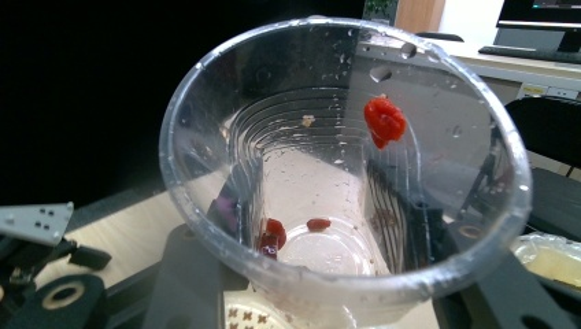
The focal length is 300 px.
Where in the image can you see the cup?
[343,170]

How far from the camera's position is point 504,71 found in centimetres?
113.1

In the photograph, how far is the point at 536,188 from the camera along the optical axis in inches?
39.46

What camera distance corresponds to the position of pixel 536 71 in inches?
42.01

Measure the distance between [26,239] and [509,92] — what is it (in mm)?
1437

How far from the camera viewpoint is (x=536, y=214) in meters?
0.88

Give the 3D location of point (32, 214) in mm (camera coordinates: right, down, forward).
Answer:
(-237, 46, 272)

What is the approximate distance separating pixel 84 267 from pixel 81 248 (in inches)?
1.08

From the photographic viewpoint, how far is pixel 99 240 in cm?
44.3

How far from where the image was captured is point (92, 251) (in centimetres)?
37.4

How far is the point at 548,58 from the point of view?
46.05 inches

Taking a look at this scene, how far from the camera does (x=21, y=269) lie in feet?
0.88

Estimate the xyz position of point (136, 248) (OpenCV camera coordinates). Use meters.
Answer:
(-0.220, 0.121, 0.424)
